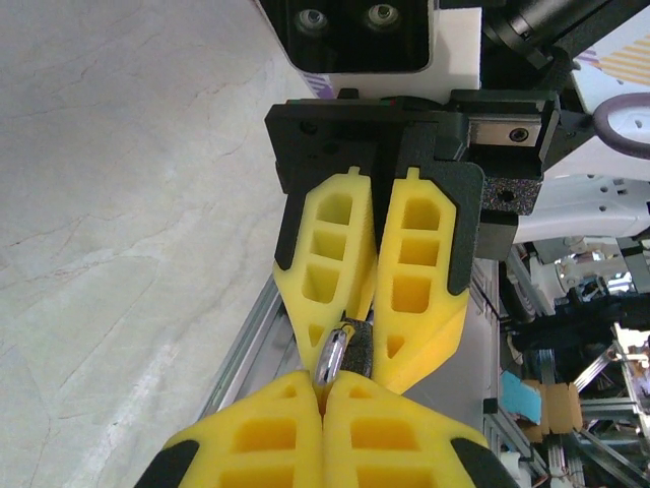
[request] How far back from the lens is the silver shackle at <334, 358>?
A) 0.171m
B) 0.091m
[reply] B) 0.091m
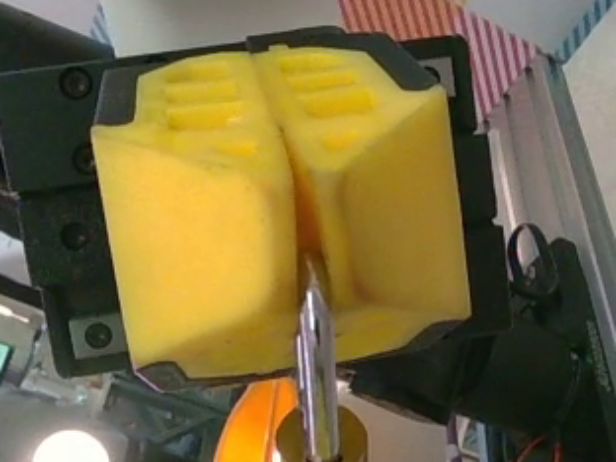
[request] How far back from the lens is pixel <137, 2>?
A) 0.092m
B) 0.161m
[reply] B) 0.161m
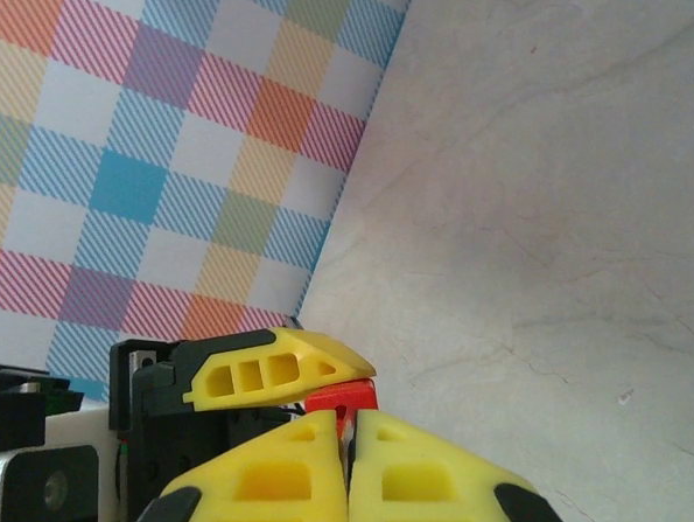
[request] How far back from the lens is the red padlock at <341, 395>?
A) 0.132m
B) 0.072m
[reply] A) 0.132m
